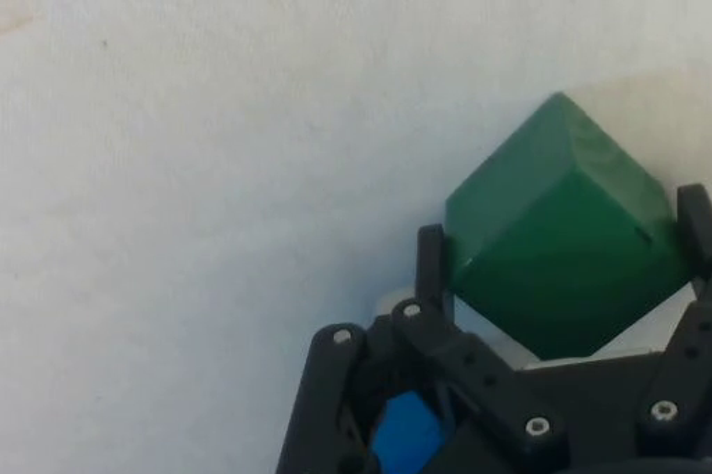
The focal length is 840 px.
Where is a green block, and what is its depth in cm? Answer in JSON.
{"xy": [563, 249], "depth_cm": 22.4}
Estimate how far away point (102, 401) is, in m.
0.331
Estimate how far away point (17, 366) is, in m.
0.322
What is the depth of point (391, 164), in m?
0.265
